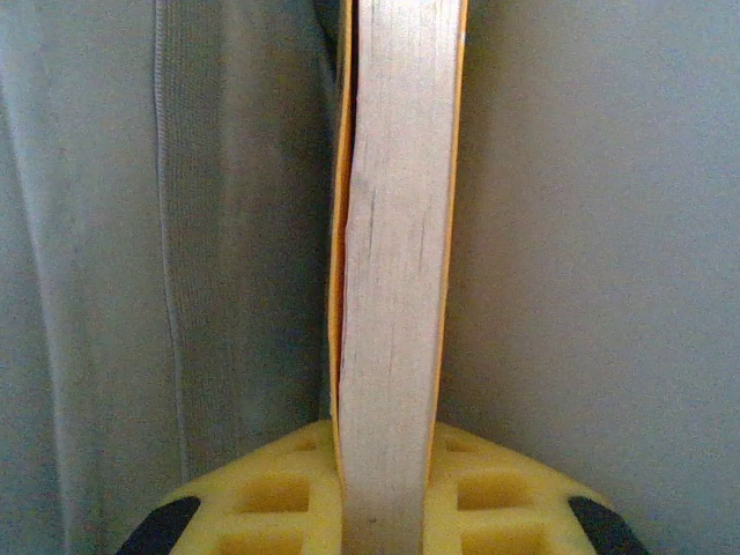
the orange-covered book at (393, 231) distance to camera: 63mm
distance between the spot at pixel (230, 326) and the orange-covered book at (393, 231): 59mm
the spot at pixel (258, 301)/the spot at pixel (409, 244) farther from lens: the spot at pixel (258, 301)
